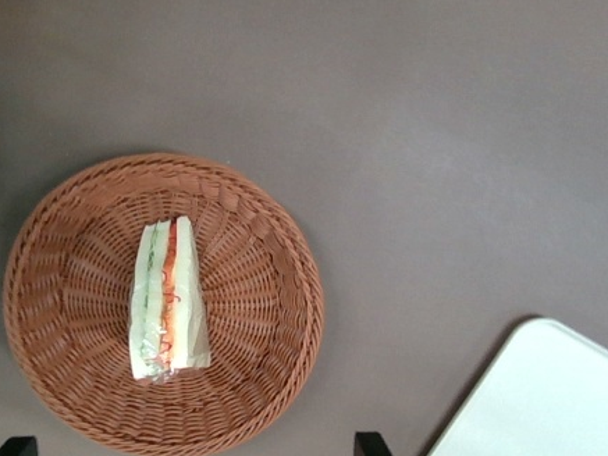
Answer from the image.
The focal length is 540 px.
Q1. How far is the cream tray seen at (583, 451) from where the picture was taken? (Unit: m)
A1. 0.595 m

Q2. Please tell me the depth of the sandwich seen at (164, 300) as seen from the camera. (Unit: m)
A2. 0.443 m

Q3. quick q: the round reddish-brown basket seen at (53, 369) under 0.29 m from the cam? (Y/N)
A3. N

Q4. How far would I have to move to get from the round reddish-brown basket seen at (53, 369) to the sandwich seen at (164, 300) in a straight line? (Unit: m)
A4. 0.161 m

Q5. closest to cam between the surface at (405, 84) and the surface at (171, 294)?
A5. the surface at (171, 294)

